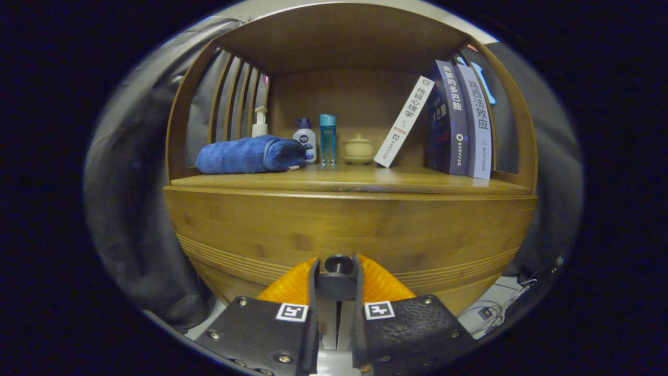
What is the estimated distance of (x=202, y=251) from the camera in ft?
0.551

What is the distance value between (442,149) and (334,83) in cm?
39.1

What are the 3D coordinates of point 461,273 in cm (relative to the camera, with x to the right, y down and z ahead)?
(14.6, 10.7, 14.2)

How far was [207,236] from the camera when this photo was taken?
0.525 ft

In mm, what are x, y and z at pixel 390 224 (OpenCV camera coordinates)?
(43, 28, 135)

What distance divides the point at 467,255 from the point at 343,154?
1.334 ft

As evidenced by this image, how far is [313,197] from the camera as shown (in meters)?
0.137

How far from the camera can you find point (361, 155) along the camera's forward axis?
372 mm

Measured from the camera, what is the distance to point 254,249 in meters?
0.154

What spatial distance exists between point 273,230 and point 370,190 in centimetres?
9.6

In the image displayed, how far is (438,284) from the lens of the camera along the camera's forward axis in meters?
0.146

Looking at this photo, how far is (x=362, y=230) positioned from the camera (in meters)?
0.138

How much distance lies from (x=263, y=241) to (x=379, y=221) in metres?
0.111

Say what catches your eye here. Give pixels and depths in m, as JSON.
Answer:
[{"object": "countertop", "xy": [365, 180], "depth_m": 0.156}]

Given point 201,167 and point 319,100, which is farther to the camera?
point 319,100

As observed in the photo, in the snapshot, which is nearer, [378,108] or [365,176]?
[365,176]

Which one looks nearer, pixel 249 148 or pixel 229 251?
pixel 229 251

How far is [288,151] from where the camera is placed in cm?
24.9
